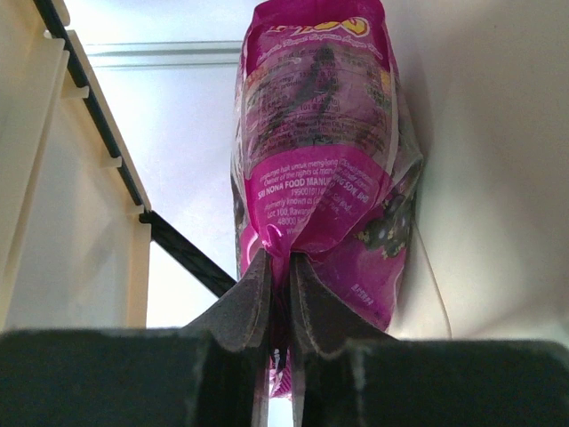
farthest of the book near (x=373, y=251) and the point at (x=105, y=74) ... book not found
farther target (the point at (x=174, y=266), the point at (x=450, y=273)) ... the point at (x=174, y=266)
